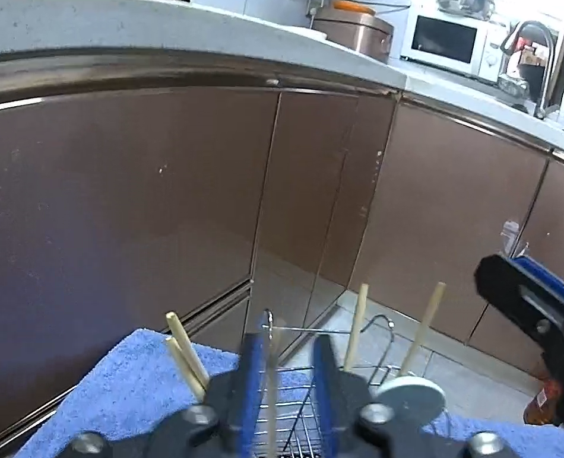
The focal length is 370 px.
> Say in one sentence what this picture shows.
A gripper's dark fingers reach toward a wire rack with wooden sticks in it, set on blue cloth in a kitchen with brown cabinets.
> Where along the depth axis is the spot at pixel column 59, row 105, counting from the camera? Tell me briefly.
I'd estimate 0.221 metres.
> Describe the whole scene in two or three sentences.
In the foreground, a blurry black and blue gripper is in front of a metal wire rack that has light wooden sticks and a round pale object by it, with blue fabric around it. Behind it are glossy brown kitchen cabinets under a pale countertop and a tiled floor. A white microwave and a curved metal faucet are on the counter at the upper right.
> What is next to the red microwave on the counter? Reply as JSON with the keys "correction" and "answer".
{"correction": "The microwave is white, not red.", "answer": "A curved metal faucet is to its right, and a brown container is to its left."}
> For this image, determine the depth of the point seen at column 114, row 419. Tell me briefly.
0.271 metres, roughly.
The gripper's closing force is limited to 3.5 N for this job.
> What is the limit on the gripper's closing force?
The closing force is limited to 3.5 N.
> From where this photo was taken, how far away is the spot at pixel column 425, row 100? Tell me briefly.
0.892 metres.
